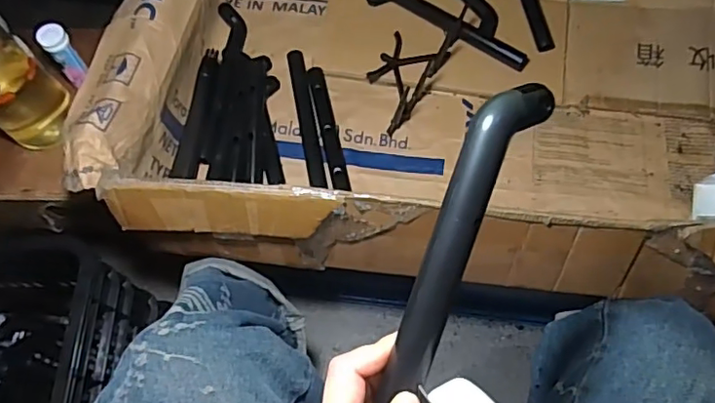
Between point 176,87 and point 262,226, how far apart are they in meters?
0.246

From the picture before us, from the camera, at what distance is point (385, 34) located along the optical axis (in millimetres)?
809

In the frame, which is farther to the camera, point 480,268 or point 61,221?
point 61,221

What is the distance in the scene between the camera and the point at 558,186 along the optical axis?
0.733 metres

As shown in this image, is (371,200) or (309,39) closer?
(371,200)

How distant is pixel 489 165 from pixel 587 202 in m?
0.483

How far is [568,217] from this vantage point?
0.584 m

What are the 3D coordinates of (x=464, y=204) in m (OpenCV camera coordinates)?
(0.055, 0.002, 0.294)

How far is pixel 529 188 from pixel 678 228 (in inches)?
7.83

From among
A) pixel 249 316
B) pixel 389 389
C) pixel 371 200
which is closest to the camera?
pixel 389 389

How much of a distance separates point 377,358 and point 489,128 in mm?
136

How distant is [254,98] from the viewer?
745 mm

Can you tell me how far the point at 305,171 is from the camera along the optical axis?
2.495 ft

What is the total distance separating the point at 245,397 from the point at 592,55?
0.644 metres

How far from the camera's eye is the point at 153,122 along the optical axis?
70.2 cm

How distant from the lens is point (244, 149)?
0.737 metres

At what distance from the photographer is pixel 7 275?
91.5 centimetres

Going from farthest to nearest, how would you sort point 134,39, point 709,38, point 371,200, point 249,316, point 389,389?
point 709,38
point 134,39
point 371,200
point 249,316
point 389,389

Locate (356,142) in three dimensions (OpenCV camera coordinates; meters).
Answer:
(-0.001, -0.079, 0.775)

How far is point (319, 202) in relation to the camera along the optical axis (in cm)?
60.0

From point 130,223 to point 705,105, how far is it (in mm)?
735

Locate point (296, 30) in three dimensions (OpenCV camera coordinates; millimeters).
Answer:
(-87, -248, 841)

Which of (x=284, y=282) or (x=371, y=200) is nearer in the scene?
(x=371, y=200)
